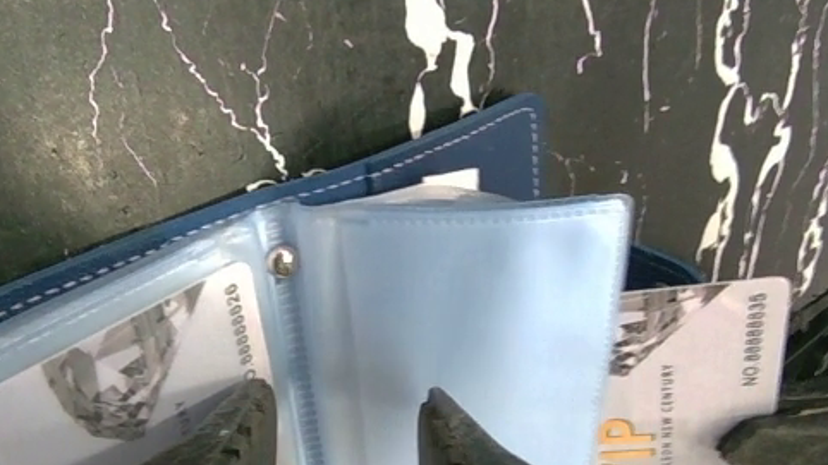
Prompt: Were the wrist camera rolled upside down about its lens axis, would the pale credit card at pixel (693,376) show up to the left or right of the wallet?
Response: Left.

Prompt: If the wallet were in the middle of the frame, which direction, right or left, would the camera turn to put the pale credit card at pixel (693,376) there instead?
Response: Right.

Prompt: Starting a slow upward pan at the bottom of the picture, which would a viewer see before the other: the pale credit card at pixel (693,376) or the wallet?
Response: The pale credit card.

